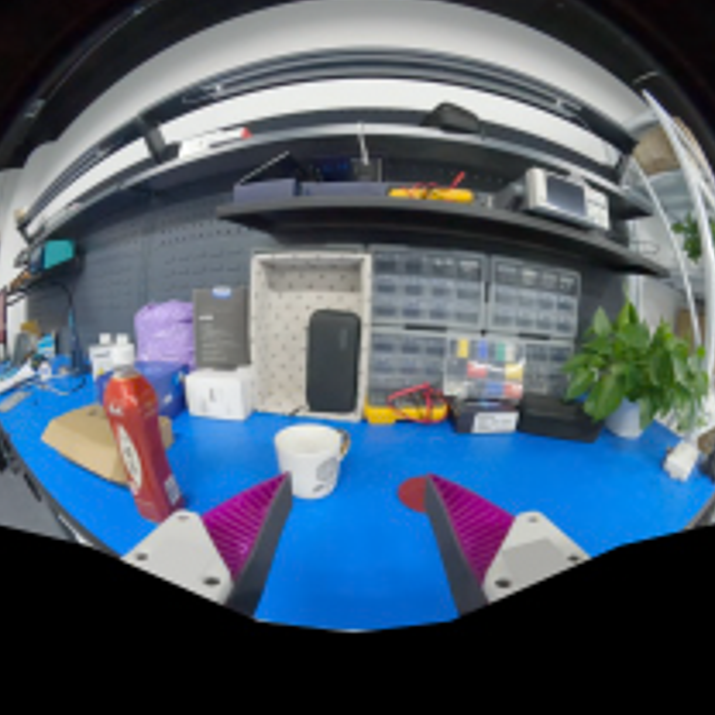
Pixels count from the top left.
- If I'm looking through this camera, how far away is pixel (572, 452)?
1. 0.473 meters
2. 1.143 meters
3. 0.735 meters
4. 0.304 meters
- 1
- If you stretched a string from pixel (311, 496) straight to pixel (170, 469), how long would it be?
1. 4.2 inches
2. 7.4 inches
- 2
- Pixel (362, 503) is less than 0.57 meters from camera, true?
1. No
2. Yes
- 2
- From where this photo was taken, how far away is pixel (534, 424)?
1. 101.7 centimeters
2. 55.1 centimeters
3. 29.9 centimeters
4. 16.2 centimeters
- 2
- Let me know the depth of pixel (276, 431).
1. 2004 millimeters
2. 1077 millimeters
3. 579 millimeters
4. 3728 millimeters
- 3
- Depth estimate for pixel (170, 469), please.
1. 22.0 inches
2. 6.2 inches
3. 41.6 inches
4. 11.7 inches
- 4
